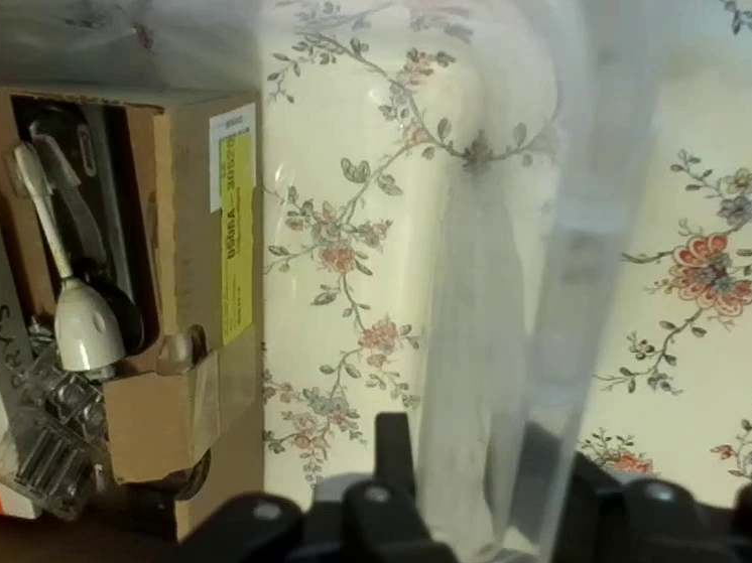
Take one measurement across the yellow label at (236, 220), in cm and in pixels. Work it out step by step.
Actual span ~ 10.0 cm
Endpoints: (235, 135), (239, 334)
Span in pixels = sqrt((239 - 235)**2 + (334 - 135)**2) = 199 px
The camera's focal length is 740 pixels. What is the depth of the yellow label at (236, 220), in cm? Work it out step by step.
Distance from the camera = focal length * actual span / span in pixels = 740 * 10.0 / 199 = 37.2 cm
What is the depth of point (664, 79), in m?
0.320
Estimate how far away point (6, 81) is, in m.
0.400
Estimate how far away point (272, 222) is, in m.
0.400
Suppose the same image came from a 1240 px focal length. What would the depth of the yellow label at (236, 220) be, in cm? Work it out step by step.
Distance from the camera = focal length * actual span / span in pixels = 1240 * 10.0 / 199 = 62.3 cm
